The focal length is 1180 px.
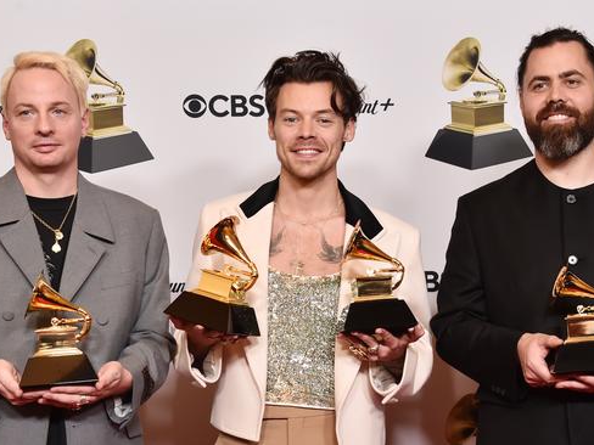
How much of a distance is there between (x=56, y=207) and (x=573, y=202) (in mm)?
1247

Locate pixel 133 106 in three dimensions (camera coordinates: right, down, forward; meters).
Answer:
(-0.53, -0.38, 3.82)

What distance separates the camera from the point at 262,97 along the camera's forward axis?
383cm

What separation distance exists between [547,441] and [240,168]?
4.92 feet

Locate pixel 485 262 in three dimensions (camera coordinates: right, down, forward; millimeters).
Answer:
(458, 96, 2865)

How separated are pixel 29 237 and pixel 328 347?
0.77 m

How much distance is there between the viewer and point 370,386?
2.89 m

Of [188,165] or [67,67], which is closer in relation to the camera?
[67,67]

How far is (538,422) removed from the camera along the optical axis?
2738 mm

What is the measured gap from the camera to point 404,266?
298 centimetres

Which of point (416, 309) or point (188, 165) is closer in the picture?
point (416, 309)

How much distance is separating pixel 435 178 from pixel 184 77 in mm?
877

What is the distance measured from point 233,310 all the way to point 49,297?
42 centimetres

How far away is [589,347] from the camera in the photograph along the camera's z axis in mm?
2548

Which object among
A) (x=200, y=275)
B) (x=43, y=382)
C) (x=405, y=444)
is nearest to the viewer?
(x=43, y=382)

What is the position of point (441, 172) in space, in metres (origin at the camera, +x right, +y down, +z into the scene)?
(0.47, -0.16, 3.80)

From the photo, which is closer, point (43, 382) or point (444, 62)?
point (43, 382)

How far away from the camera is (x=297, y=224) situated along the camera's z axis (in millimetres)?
3049

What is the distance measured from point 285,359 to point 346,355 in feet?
0.49

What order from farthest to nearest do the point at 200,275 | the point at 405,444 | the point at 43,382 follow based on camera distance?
the point at 405,444
the point at 200,275
the point at 43,382

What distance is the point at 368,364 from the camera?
2911mm

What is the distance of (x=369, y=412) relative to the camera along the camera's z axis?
2888 mm

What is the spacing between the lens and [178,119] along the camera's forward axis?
150 inches
